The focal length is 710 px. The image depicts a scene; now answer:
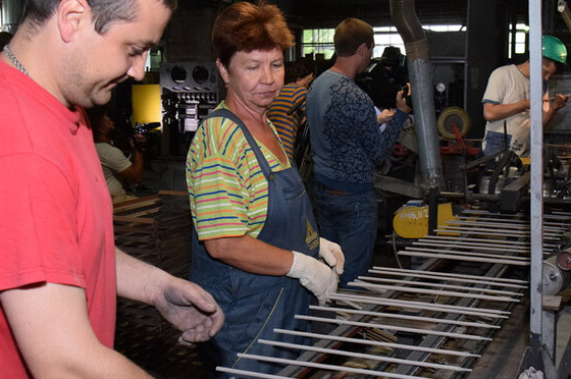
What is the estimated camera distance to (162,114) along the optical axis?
10025 millimetres

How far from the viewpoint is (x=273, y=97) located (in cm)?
245

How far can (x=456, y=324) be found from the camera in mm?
1983

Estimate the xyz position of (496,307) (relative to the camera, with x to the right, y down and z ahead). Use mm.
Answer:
(732, 410, 2451)

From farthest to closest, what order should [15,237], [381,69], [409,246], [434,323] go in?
[381,69] → [409,246] → [434,323] → [15,237]

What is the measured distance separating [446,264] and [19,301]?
2.02 m

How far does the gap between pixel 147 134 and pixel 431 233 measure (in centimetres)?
756

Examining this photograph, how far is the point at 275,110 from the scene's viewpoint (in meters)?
4.46

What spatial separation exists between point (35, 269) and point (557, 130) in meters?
7.31

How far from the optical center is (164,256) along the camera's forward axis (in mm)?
4604

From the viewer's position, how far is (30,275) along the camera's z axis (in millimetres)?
1047

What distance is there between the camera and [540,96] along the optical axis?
5.25 ft

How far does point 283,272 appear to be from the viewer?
2.27 meters

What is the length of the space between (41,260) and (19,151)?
0.58ft

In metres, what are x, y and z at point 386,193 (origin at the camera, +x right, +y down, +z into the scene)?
(1.02, 0.04, 7.11)

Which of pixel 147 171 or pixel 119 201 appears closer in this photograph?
pixel 119 201

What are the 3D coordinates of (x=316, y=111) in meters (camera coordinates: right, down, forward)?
(0.18, -0.44, 4.01)

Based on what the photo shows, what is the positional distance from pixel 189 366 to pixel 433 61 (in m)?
6.23

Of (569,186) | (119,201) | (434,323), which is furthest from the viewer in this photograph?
(119,201)

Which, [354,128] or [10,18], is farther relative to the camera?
[10,18]

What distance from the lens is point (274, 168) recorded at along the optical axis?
7.72 feet

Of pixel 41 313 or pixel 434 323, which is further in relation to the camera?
pixel 434 323

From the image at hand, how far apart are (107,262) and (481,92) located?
9091mm
